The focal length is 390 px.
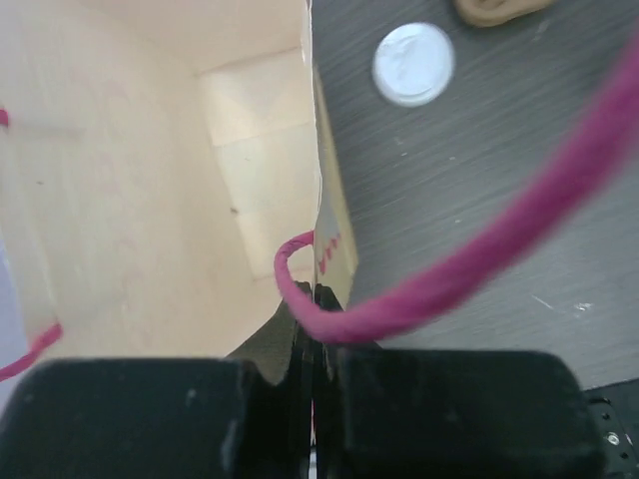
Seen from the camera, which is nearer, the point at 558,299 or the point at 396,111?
the point at 558,299

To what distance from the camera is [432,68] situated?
0.437 m

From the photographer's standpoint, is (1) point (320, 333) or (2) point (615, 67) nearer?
(1) point (320, 333)

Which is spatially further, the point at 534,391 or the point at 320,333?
the point at 320,333

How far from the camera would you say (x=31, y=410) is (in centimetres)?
3.1

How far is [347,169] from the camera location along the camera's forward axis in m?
0.500

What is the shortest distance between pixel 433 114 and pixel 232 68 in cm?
24.2

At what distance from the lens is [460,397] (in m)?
0.032

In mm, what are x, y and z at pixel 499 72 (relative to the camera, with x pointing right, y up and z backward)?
(200, 189, -434)

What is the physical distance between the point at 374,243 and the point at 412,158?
11.4 centimetres

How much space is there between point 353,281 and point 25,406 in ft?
1.558

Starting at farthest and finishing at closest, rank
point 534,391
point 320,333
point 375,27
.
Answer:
point 375,27 > point 320,333 > point 534,391

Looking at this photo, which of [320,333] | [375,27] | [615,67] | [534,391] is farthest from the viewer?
[375,27]

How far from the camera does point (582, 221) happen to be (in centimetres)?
40.8

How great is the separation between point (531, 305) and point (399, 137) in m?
0.244

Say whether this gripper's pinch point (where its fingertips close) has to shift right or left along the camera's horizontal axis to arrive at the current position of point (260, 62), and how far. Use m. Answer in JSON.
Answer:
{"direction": "left", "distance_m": 0.066}

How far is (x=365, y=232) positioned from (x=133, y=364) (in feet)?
1.532

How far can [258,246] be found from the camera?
0.482m

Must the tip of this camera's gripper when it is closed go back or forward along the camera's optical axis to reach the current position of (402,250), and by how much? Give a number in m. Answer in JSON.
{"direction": "forward", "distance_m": 0.329}

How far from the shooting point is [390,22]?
476 mm

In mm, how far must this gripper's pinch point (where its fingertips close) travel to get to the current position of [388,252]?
346

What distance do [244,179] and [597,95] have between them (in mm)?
393

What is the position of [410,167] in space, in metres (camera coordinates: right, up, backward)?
(0.109, 0.090, -0.472)

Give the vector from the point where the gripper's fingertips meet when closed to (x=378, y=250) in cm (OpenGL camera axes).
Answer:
(7.6, 0.7, -34.0)

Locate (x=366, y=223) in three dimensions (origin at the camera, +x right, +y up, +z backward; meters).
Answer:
(0.058, 0.023, -0.494)

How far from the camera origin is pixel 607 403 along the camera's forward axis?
40.3 cm

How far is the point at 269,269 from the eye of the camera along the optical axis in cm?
48.7
